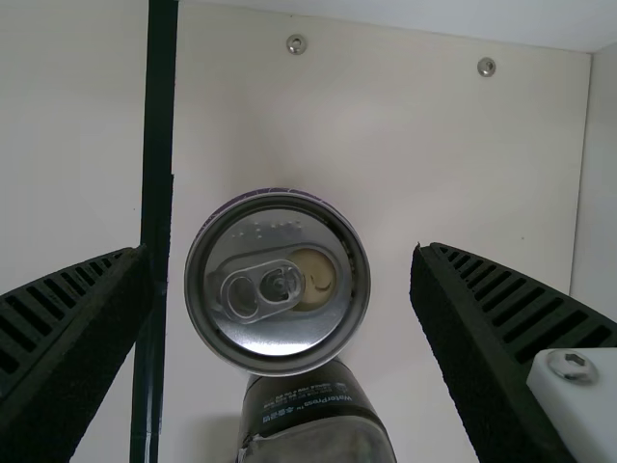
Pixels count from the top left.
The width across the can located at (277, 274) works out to 5 cm.
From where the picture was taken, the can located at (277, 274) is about 11 cm away.
